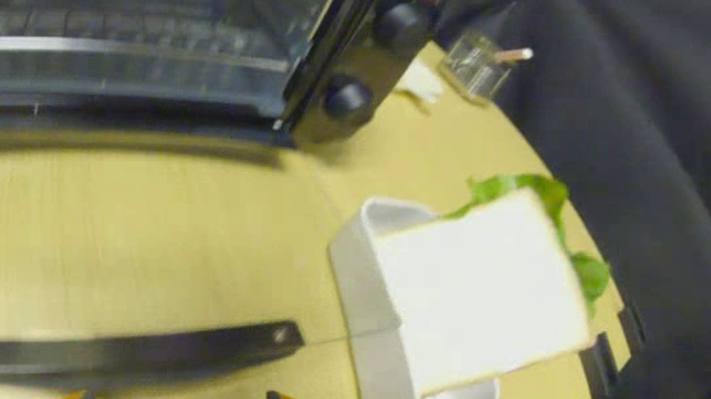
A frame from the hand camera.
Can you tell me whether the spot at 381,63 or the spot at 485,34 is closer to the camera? The spot at 381,63.
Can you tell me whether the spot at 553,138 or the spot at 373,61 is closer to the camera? The spot at 373,61.
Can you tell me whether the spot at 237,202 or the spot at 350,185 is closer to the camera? The spot at 237,202.
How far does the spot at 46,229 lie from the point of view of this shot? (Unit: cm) 18.3 cm.
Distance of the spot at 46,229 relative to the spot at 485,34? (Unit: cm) 108.6 cm.
